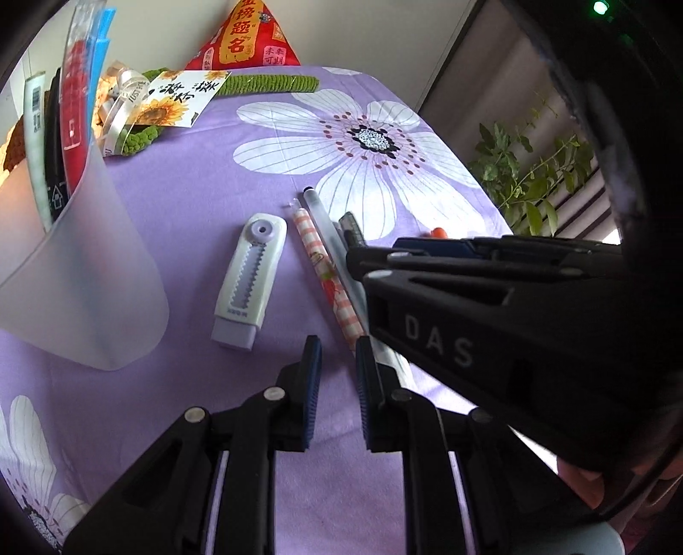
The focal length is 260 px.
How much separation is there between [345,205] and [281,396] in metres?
0.141

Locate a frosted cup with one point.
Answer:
(86, 277)

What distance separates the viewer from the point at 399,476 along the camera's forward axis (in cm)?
10.9

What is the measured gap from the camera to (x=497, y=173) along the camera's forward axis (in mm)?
408

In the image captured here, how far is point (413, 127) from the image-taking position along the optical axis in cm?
27.1

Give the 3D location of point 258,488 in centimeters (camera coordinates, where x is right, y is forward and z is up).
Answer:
(-1.9, 4.3, -4.8)

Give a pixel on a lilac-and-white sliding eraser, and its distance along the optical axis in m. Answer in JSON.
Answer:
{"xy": [249, 277], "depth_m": 0.125}

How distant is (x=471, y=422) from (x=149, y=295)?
0.161 metres

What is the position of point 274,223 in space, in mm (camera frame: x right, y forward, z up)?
(-39, 142, 31)

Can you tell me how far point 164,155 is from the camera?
162 mm

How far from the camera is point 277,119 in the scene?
216 millimetres

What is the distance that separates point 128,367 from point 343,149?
230mm

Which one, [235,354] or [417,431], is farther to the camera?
[235,354]

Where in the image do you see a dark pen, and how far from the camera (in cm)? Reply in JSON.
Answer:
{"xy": [352, 225], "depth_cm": 15.8}

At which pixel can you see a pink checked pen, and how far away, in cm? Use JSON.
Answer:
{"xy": [317, 260], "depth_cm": 14.8}

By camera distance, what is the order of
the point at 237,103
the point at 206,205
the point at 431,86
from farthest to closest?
the point at 431,86, the point at 237,103, the point at 206,205

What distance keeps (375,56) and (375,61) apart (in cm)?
1.5

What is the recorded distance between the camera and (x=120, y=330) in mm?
103

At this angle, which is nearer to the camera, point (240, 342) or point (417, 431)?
point (417, 431)

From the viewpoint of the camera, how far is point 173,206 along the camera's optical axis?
146 mm

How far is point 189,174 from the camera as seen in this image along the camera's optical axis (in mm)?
160

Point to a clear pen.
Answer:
[325,223]
